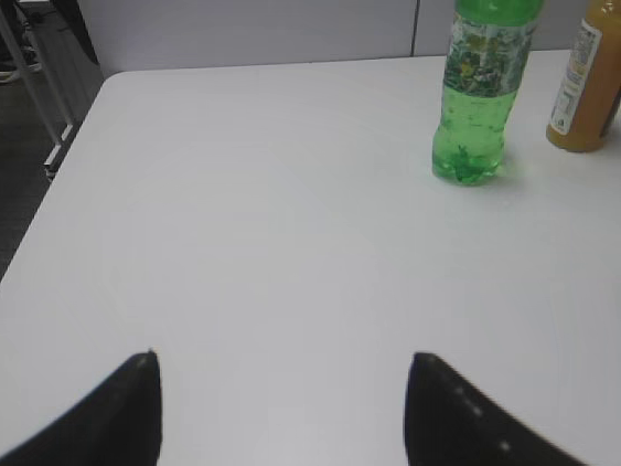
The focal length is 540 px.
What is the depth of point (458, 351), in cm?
35.5
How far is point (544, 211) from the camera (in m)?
0.442
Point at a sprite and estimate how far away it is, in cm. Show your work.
Location: (479, 94)
Edge pixels: (442, 83), (516, 94)
Size in pixels = √((516 − 442)² + (94 − 83)²) = 75 px
Physical size ≈ 5.4 cm
Depth = focal length × physical size ÷ size in pixels = 540 × 5.4 ÷ 75 = 38.9 cm
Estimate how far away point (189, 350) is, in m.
0.363
